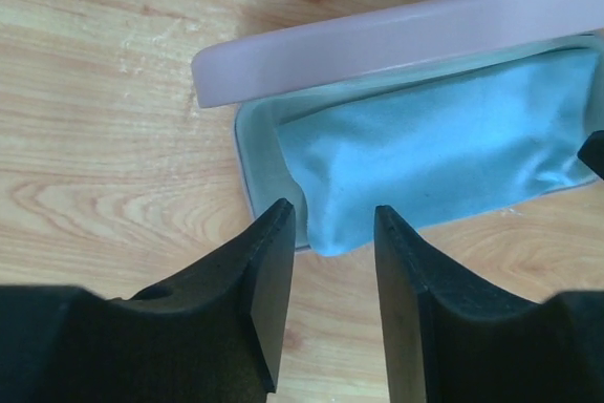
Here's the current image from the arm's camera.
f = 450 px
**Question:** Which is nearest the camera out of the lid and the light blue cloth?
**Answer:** Looks like the lid.

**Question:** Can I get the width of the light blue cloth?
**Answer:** I'd say 0.060 meters.

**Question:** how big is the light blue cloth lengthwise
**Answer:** It's about 0.130 meters long.

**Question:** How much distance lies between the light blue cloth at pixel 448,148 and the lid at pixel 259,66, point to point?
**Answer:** My estimate is 0.114 meters.

